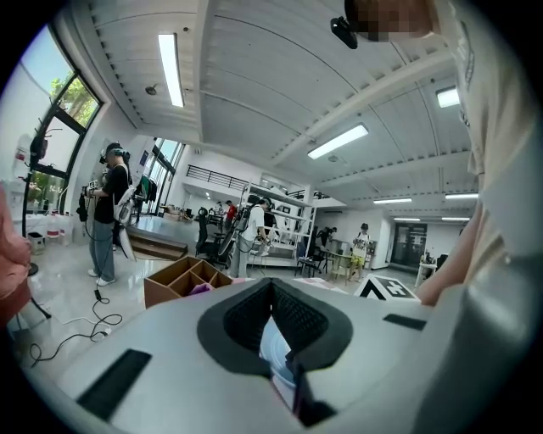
The distance between the lens and point x=164, y=261 is 1.86 meters.
The real-world distance between point x=366, y=184 and point x=281, y=176 is approximately 2.57 meters.
Seen from the camera, point x=281, y=176 lies at a depth of 3.70 meters.
The camera is separated from point x=308, y=98 by 1.41 meters.
The z-distance from the camera to point x=283, y=139 is 2.48 meters.
